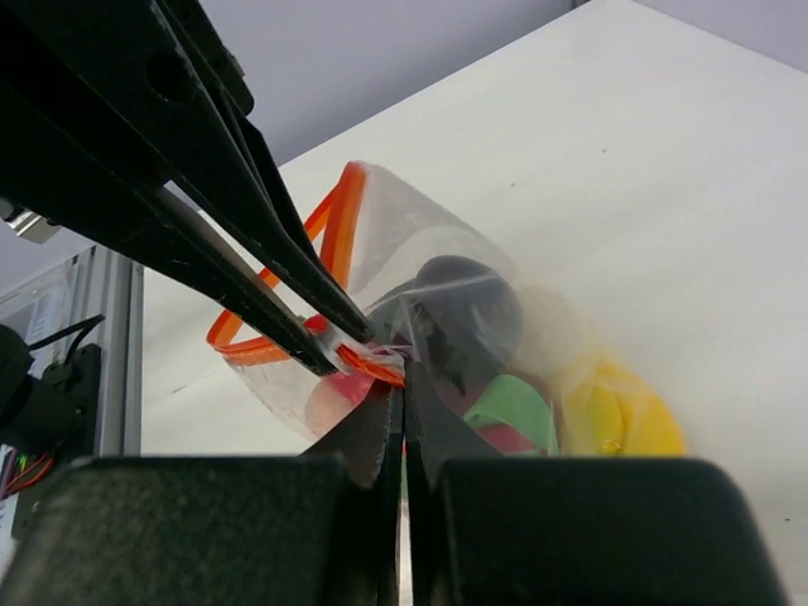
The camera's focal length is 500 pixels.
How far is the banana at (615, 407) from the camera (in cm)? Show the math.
Physical size: about 6.4 cm
Edges: (562, 407), (667, 407)
Size in the image = 667 - 562 = 105 px
Distance = focal length * physical size / size in the image = 500 * 6.4 / 105 = 30.5 cm
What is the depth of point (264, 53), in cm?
60.2
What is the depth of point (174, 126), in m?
0.095
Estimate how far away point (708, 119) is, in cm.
45.1
